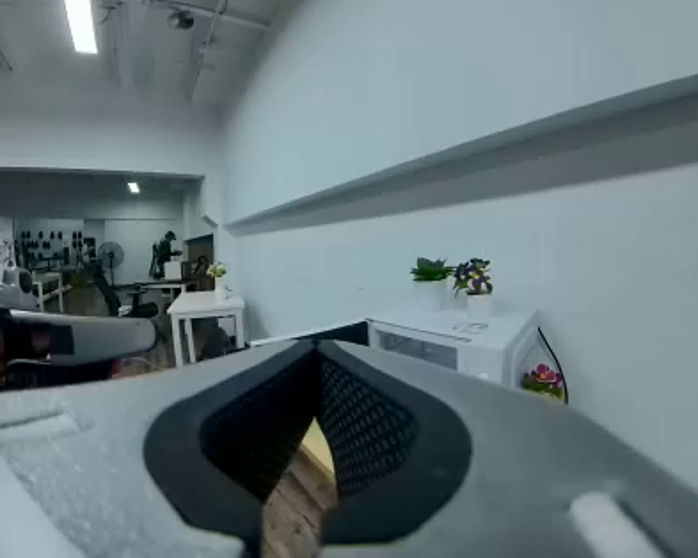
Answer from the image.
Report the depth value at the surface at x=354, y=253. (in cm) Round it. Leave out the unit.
138

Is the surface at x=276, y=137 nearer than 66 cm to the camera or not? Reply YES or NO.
NO.

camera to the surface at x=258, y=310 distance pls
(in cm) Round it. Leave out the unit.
261

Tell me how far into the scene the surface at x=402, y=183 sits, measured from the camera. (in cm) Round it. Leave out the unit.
107

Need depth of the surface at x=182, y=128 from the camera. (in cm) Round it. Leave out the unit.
253

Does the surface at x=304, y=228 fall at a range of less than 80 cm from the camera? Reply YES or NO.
NO.

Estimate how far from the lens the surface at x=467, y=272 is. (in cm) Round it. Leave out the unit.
72

